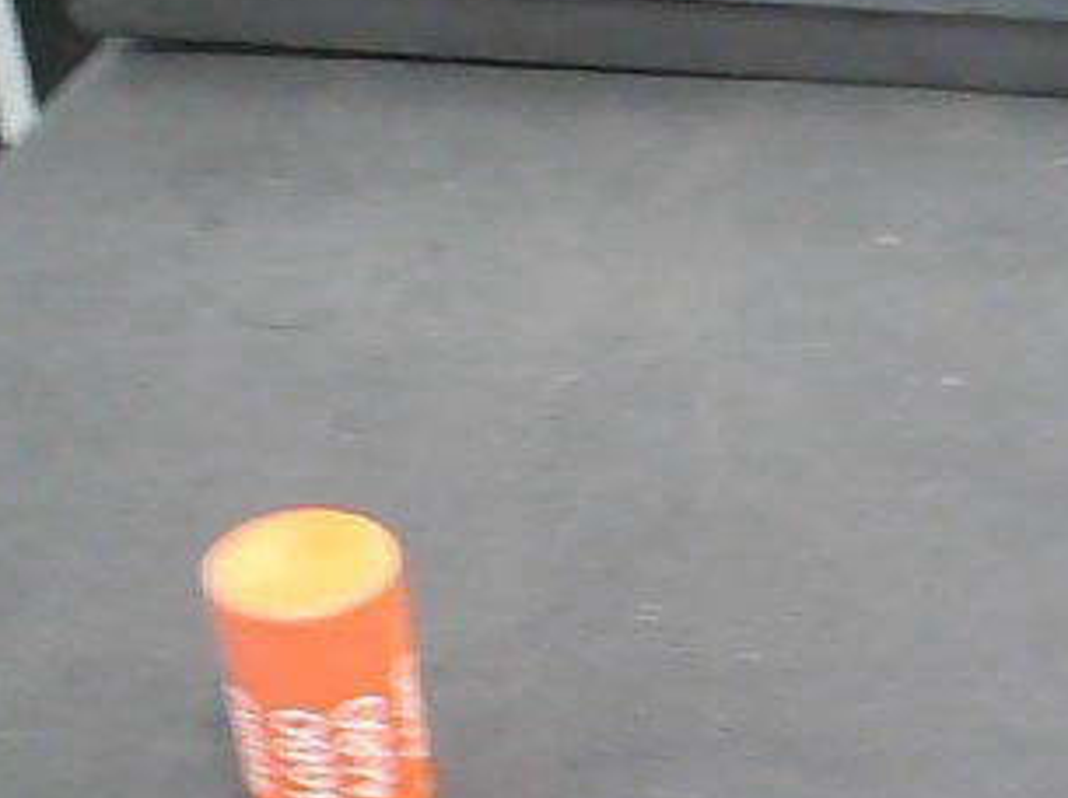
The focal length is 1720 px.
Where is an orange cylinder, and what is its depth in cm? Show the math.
Location: (306, 579)
Edge pixels: (225, 695), (418, 664)
Apparent size = sqrt((418 - 225)^2 + (695 - 664)^2) = 195 px
True size ≈ 4.8 cm
Depth = focal length * true size / apparent size = 1720 * 4.8 / 195 = 42.3 cm
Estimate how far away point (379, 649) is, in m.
0.433
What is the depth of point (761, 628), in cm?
53.7
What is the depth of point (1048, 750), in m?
0.487
